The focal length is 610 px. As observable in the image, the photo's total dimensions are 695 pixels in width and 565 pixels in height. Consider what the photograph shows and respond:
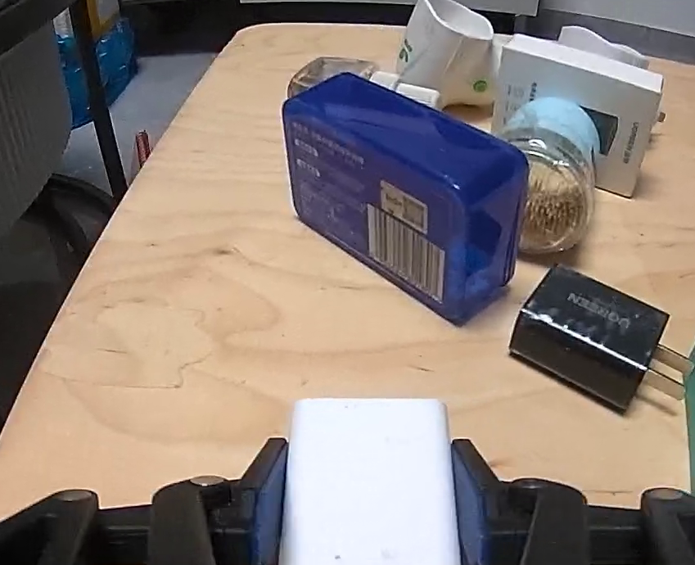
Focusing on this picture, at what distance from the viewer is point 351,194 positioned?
0.21m

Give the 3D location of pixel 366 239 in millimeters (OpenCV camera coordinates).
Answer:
(7, -15, 219)

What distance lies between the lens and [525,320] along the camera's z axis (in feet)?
0.61

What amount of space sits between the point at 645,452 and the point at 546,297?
0.06 metres

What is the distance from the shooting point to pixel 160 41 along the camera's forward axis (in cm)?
144.7

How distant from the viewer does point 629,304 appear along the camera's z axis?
185 mm

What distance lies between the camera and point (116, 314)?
0.21 m

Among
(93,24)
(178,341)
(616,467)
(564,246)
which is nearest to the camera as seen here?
(616,467)

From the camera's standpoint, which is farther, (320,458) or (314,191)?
(314,191)

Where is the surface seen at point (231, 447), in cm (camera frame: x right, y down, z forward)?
(-3.4, 4.8, 17.2)

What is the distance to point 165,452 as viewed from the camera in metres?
0.17

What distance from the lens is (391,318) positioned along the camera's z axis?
0.21 m

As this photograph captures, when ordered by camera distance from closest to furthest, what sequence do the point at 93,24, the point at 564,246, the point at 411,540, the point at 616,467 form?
the point at 411,540 → the point at 616,467 → the point at 564,246 → the point at 93,24

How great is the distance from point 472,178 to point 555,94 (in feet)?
0.38

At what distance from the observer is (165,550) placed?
3.10 inches

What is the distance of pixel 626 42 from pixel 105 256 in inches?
67.77

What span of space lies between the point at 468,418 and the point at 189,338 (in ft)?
0.32

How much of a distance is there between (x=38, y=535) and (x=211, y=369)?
11.1cm

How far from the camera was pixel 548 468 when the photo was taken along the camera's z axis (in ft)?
0.54

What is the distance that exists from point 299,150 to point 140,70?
1.28 meters

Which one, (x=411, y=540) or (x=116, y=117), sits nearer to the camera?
(x=411, y=540)

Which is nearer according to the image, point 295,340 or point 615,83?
point 295,340

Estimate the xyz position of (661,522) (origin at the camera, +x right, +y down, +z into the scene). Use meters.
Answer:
(0.049, 0.037, 0.082)
